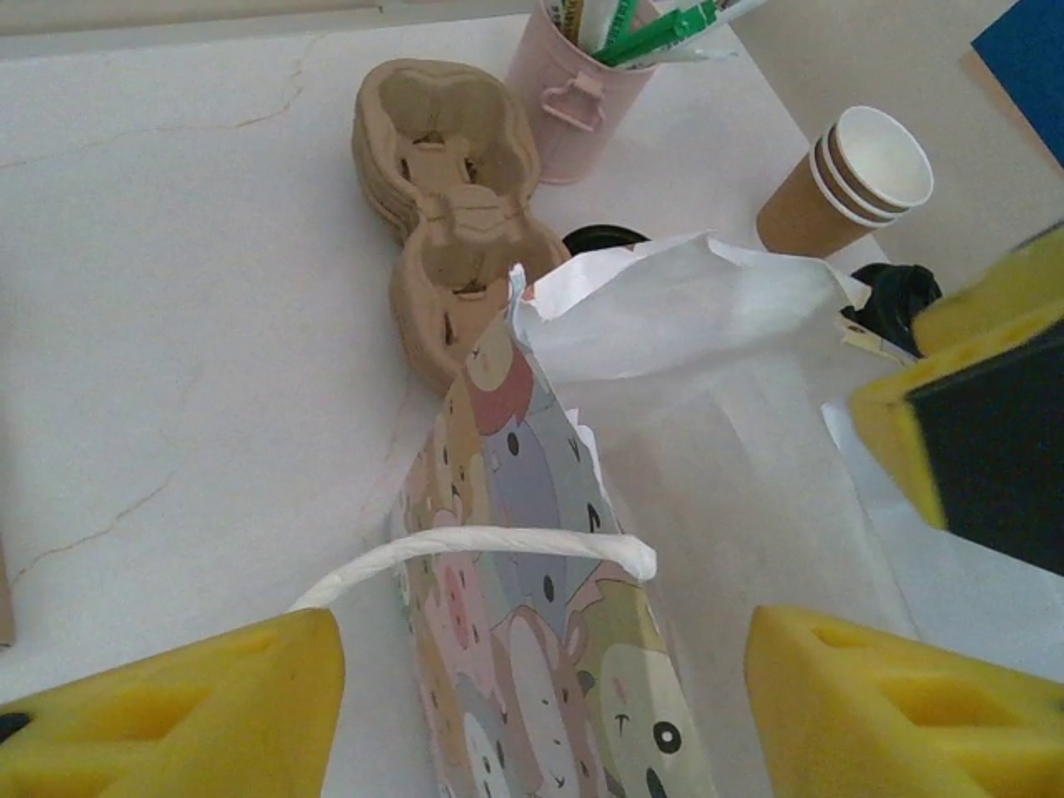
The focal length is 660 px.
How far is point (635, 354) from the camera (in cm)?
20.7
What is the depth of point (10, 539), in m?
0.308
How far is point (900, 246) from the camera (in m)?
0.676
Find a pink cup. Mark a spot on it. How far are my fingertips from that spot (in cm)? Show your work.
Where the fingertips would meet: pixel (543, 641), depth ≈ 9.4 cm
Pink cup: pixel (574, 98), depth ≈ 42.8 cm
Forward = object depth - fingertip depth = 42.8 - 9.4 = 33.4 cm
Right of the fingertips ≈ 2.6 cm
Down from the fingertips ≈ -23.1 cm
Straight-line distance = √(forward² + right² + down²) = √(33.4² + 2.6² + (-23.1)²) = 40.7 cm
